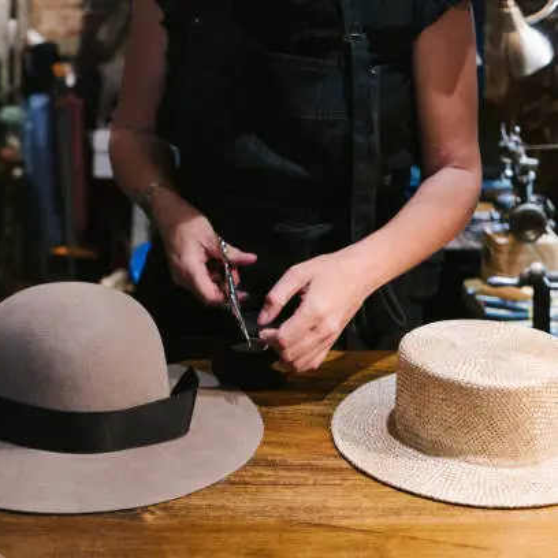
the hat brim @ x=58, y=476 z distance from camera - 1.50 metres
measured depth of the black ribbon hatband @ x=84, y=423 - 1.54 metres
the black ribbon hatband @ x=84, y=423 / the hat crown @ x=70, y=349 distance - 0.07 metres
